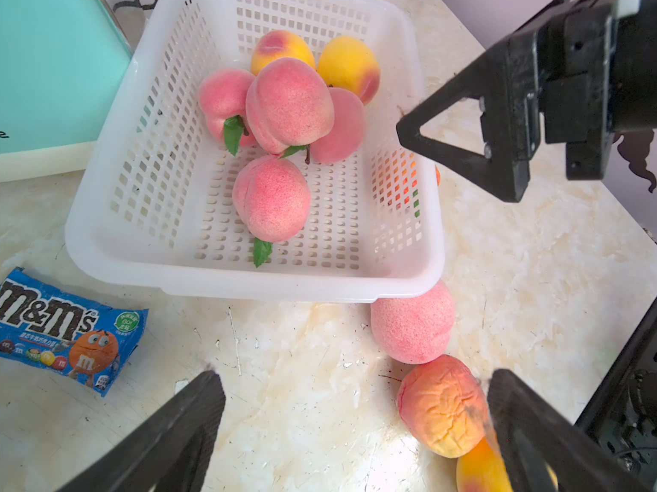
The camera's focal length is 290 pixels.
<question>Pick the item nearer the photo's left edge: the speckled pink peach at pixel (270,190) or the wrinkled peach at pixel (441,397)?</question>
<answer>The speckled pink peach</answer>
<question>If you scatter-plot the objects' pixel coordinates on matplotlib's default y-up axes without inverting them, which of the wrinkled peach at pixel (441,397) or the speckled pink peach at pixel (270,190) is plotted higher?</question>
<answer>The wrinkled peach</answer>
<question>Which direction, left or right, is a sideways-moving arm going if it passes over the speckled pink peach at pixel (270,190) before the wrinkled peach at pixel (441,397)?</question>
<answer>Right</answer>
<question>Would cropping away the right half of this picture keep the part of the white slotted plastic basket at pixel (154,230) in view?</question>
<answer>Yes</answer>
